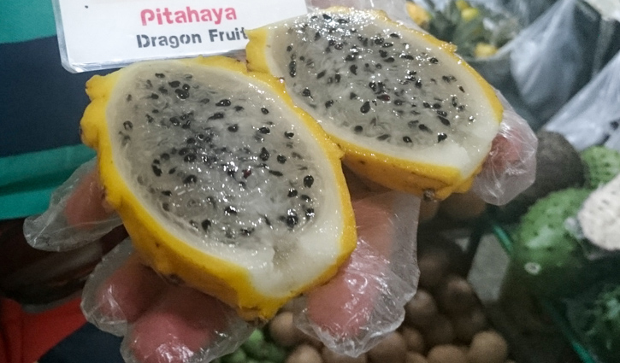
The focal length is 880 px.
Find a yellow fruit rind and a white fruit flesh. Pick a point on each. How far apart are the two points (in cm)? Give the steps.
Yellow fruit rind: at (176, 248), depth: about 28.3 cm
White fruit flesh: at (231, 175), depth: about 30.9 cm
Difference in the image plane: about 2.8 cm
Depth difference = 30.9 - 28.3 = 2.6 cm
Total distance = sqrt(difference in the image plane^2 + depth difference^2) = sqrt(2.8^2 + 2.6^2) = 3.8 cm
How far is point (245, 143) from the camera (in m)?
0.32
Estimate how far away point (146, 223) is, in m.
0.29
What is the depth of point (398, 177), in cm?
32.1
